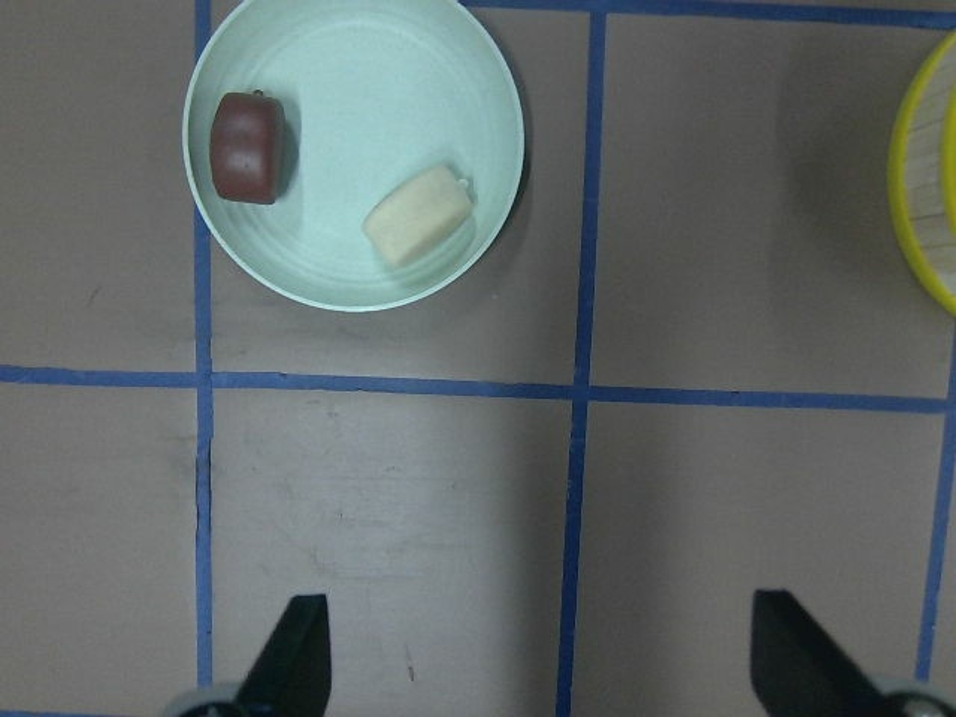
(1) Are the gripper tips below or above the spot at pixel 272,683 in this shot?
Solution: above
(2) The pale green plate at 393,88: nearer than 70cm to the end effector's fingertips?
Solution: yes
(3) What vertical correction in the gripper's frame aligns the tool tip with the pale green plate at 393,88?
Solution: up by 19.5cm
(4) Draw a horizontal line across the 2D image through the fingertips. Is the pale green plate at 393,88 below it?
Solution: no
